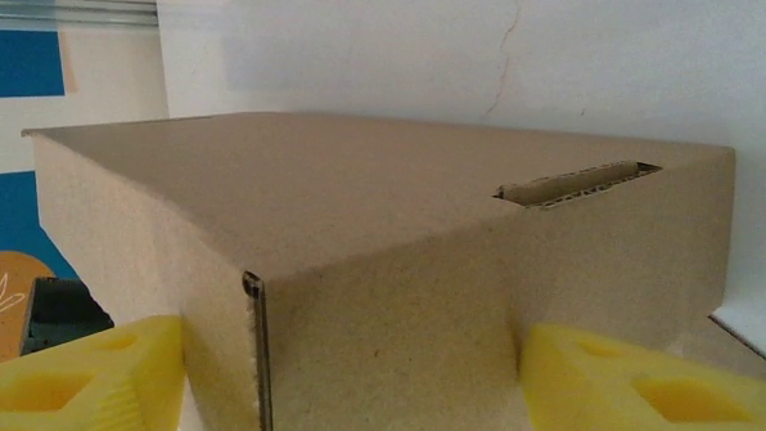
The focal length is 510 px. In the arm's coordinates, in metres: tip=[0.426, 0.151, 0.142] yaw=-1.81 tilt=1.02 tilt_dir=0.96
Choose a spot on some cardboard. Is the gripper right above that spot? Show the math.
Cardboard: at (359, 270)
Going straight down, the gripper lands at: (359, 342)
Gap right in the picture ≈ 0.014 m
Gap up in the picture ≈ 0.020 m
Picture right, in the arm's axes = (cos(yaw), sin(yaw)) = (cos(-1.81), sin(-1.81)) = (-0.237, -0.972)
Picture up, in the arm's axes = (-sin(yaw), cos(yaw)) = (0.972, -0.237)
Move = gap right × picture right + gap up × picture up = 0.014 × (-0.237, -0.972) + 0.020 × (0.972, -0.237) = (0.016, -0.018) m
Target = tip + move = (0.426, 0.151) + (0.016, -0.018) = (0.442, 0.133) m
Distance to move = √(0.016² + (-0.018)²) = 0.024 m
Lined up (within 0.02 m)? 0.024 ≥ 0.02, so no
